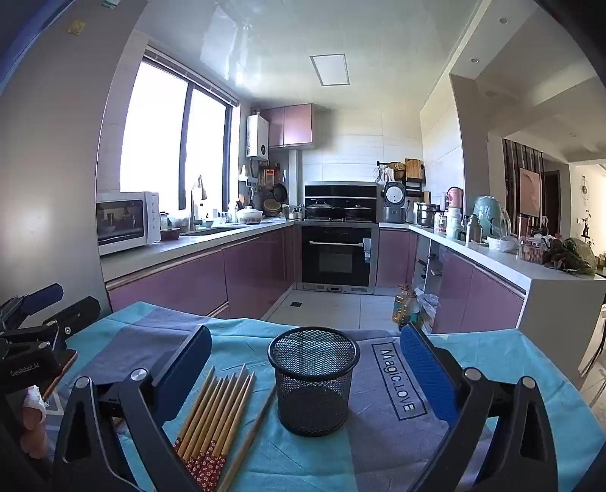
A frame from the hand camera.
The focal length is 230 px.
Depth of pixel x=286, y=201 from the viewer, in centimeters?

288 centimeters

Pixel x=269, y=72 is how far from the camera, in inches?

63 inches

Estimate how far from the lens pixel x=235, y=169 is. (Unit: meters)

2.25 meters

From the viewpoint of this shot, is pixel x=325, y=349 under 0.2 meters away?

no

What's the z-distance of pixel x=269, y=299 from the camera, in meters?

1.94 meters

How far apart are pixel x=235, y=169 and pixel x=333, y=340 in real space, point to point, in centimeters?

240 centimeters

